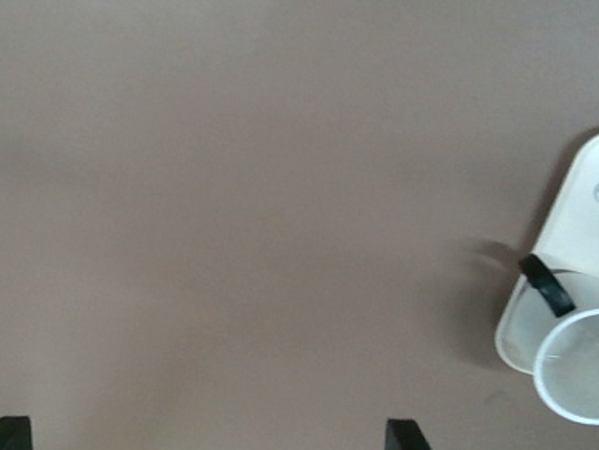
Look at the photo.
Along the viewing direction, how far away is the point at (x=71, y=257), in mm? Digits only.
548

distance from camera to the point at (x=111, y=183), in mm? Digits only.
525

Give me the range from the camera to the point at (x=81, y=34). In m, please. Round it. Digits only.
0.49

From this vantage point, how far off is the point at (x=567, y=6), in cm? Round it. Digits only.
47

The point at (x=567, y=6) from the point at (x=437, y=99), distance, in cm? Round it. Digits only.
11

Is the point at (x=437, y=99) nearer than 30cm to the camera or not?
No.

